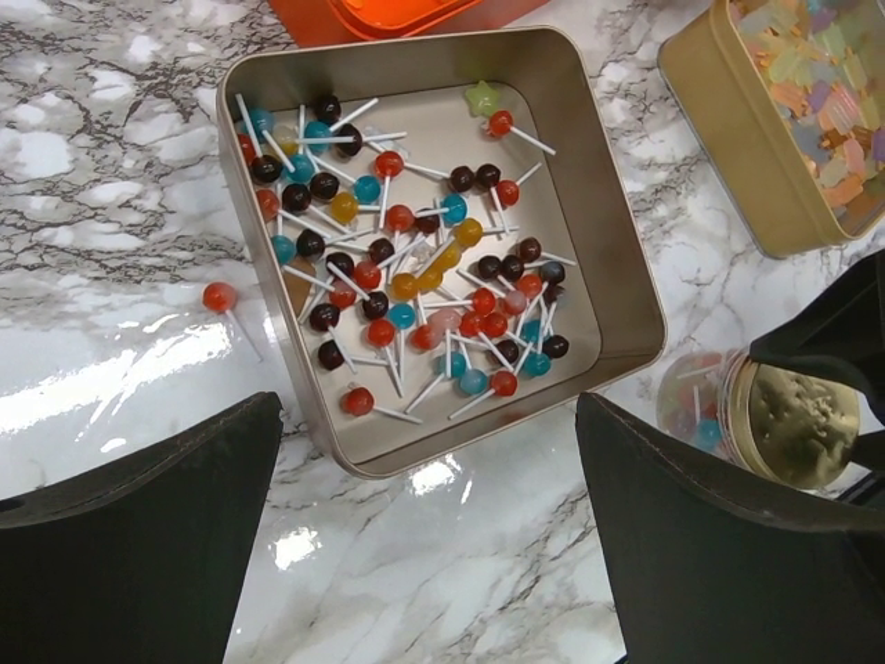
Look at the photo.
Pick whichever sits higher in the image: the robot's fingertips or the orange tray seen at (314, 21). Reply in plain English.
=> In the image, the orange tray seen at (314, 21) appears higher than the robot's fingertips.
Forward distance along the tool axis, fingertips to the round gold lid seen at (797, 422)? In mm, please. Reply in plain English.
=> The along-axis distance from the fingertips to the round gold lid seen at (797, 422) works out to 72 millimetres.
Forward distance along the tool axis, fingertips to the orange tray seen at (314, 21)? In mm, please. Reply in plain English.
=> The along-axis distance from the fingertips to the orange tray seen at (314, 21) works out to 195 millimetres.
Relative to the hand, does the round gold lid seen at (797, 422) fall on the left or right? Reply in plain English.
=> Aligning the TCP with the round gold lid seen at (797, 422) requires a shift to the right.
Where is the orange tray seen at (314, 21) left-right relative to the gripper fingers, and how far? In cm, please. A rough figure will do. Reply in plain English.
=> I need to move sideways to line up with the orange tray seen at (314, 21), and the move is 6 centimetres left.
